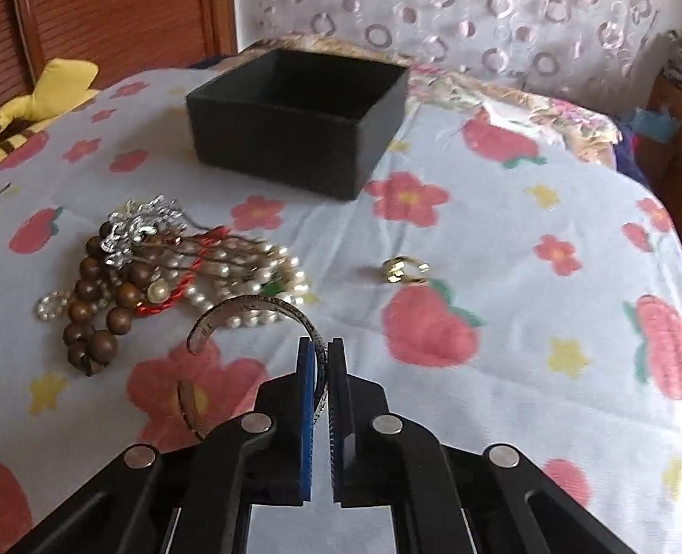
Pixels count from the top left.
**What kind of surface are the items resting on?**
They are resting on a pale cloth printed with red fruit, red flowers and yellow stars.

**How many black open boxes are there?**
There is one black open box.

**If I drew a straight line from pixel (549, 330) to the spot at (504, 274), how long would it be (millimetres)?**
43 millimeters.

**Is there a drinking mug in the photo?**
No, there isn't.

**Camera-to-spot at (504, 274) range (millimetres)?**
201 millimeters.

